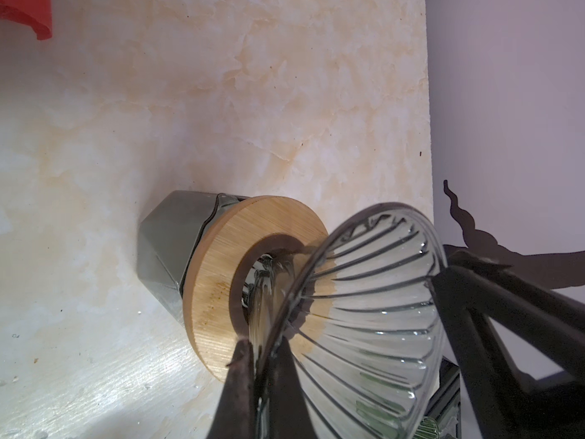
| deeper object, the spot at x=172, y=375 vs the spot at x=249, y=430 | the spot at x=172, y=375 |
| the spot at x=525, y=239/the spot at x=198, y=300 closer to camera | the spot at x=198, y=300 |
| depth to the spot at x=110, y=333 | 20 centimetres |
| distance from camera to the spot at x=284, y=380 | 8 centimetres |
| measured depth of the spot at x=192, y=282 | 13 centimetres |
